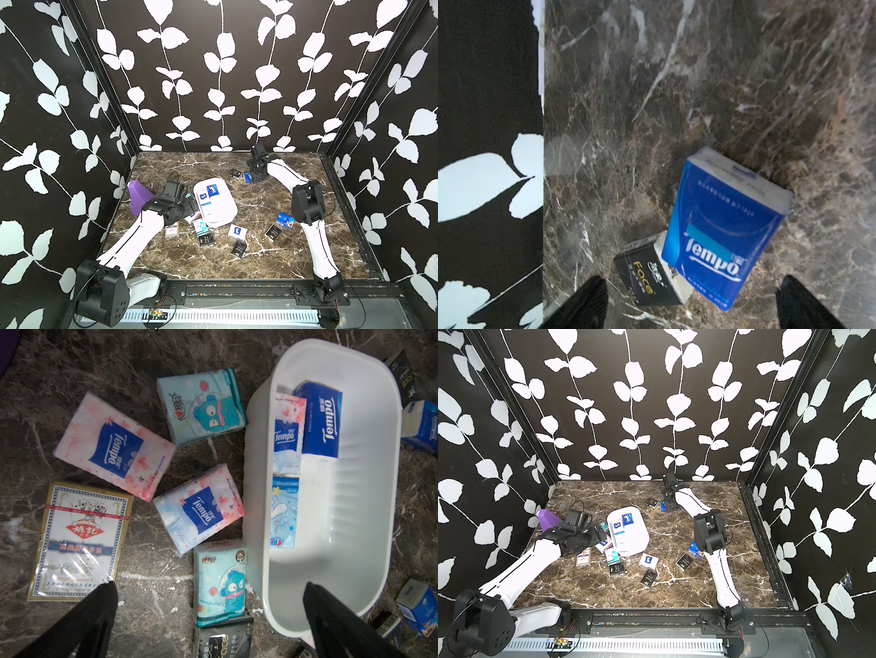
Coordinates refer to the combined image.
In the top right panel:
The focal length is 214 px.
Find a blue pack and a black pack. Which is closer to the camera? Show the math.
Blue pack: at (724, 229), depth: about 10.7 cm
Black pack: at (648, 273), depth: about 16.8 cm
Comparison: 10.7 < 16.8
Closer: blue pack
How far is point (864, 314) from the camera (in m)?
0.111
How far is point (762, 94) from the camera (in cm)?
10.7
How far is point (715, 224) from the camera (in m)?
0.109
